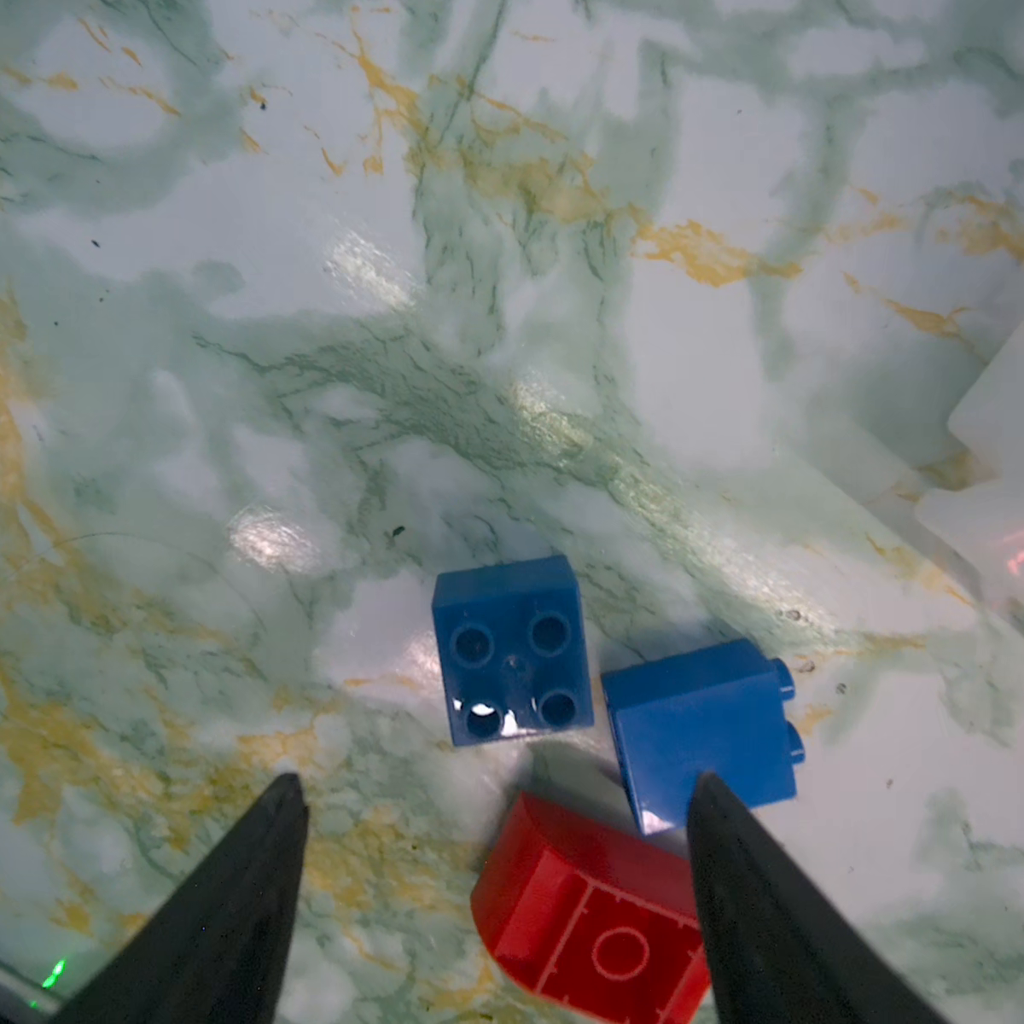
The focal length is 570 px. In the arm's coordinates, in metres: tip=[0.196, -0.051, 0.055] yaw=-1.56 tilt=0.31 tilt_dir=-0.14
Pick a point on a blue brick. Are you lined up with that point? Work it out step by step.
Blue brick: at (505, 609)
Going straight down, the gripper lands at: (479, 704)
Offset right in the picture: about 0.005 m
Offset up in the picture: about 0.019 m
Picture right, in the arm's axes = (cos(yaw), sin(yaw)) = (cos(-1.56), sin(-1.56)) = (0.011, -1.000)
Picture up, in the arm's axes = (-sin(yaw), cos(yaw)) = (1.000, 0.011)
Move = offset right * picture right + offset up * picture up = 0.005 * (0.011, -1.000) + 0.019 * (1.000, 0.011) = (0.019, -0.005) m
Goal = tip + move = (0.196, -0.051) + (0.019, -0.005) = (0.215, -0.056) m
Length of the move = sqrt(0.019^2 + (-0.005)^2) = 0.01965 m
Lined up (within 0.02 m)? 0.01965 < 0.02, so yes
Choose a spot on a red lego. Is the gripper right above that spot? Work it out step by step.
Red lego: at (585, 904)
Going straight down, the gripper lands at: (479, 704)
Offset right in the picture: about 0.023 m
Offset up in the picture: about -0.048 m
Picture right, in the arm's axes = (cos(yaw), sin(yaw)) = (cos(-1.56), sin(-1.56)) = (0.011, -1.000)
Picture up, in the arm's axes = (-sin(yaw), cos(yaw)) = (1.000, 0.011)
Move = offset right * picture right + offset up * picture up = 0.023 * (0.011, -1.000) + (-0.048) * (1.000, 0.011) = (-0.048, -0.024) m
Goal = tip + move = (0.196, -0.051) + (-0.048, -0.024) = (0.148, -0.075) m
Length of the move = sqrt((-0.048)^2 + (-0.024)^2) = 0.054 m
Lined up (within 0.02 m)? 0.054 >= 0.02, so no
